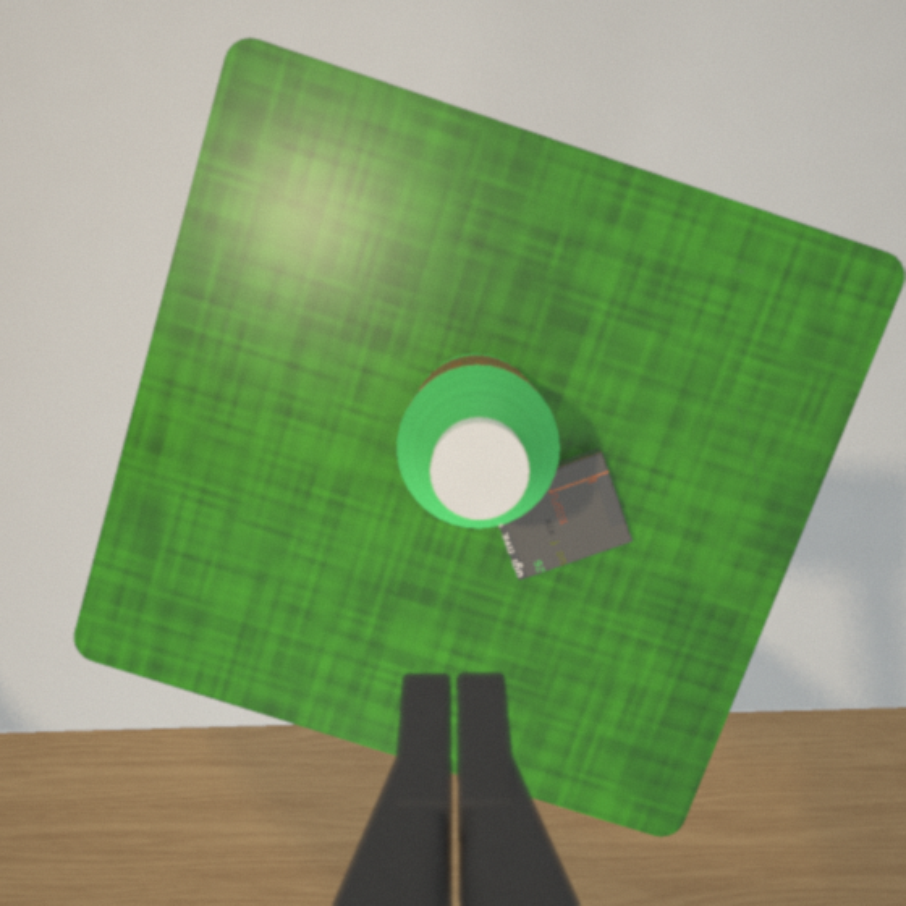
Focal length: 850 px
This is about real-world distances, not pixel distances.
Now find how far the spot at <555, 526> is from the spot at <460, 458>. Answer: 5.6 inches
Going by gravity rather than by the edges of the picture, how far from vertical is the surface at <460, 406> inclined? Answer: 30 deg
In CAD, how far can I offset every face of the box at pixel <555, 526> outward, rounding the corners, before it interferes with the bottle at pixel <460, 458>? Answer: 0.2 inches
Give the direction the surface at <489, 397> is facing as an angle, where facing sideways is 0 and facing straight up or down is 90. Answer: 30 deg
